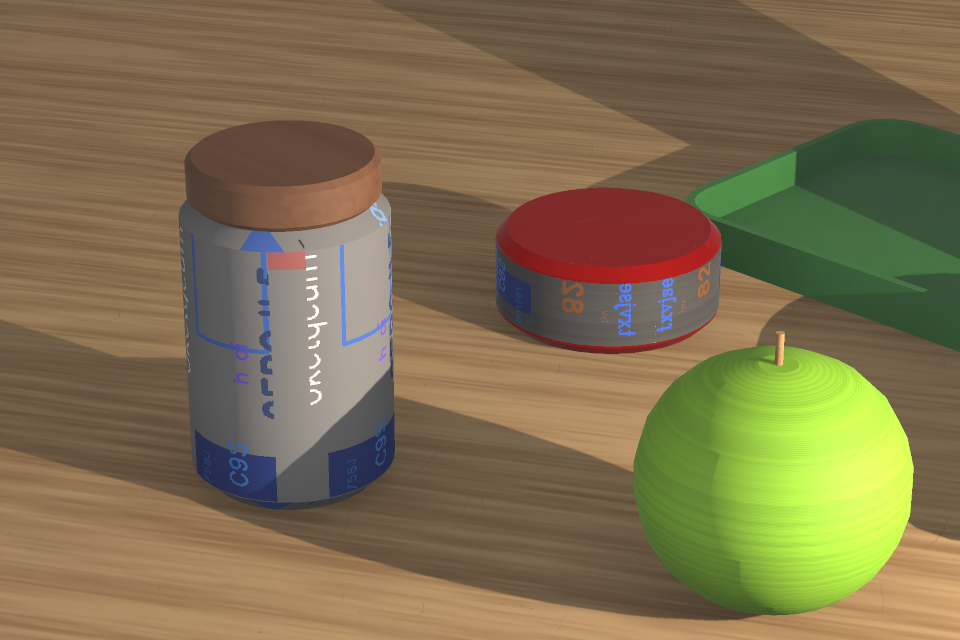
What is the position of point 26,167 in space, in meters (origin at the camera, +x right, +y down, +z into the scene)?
(-0.198, -0.066, 1.100)

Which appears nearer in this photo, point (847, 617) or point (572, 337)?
point (847, 617)

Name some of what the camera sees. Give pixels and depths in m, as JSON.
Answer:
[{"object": "can", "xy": [608, 270], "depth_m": 0.915}]

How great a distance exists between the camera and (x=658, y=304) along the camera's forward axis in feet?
3.021

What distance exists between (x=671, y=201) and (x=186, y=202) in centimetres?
23.3

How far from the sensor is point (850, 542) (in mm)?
728

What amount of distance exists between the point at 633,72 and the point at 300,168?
449 millimetres

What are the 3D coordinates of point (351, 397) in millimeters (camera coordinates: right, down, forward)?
(-41, 25, 808)

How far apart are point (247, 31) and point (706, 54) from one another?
9.08 inches

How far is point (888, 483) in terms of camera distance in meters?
0.733

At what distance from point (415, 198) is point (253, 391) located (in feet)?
0.921

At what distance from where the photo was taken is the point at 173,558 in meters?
0.796

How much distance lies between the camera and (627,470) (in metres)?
0.848

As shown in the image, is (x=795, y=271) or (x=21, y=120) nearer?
(x=795, y=271)

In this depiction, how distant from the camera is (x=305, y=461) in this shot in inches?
31.90

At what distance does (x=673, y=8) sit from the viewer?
130.2 cm

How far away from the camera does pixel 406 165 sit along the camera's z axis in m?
1.102
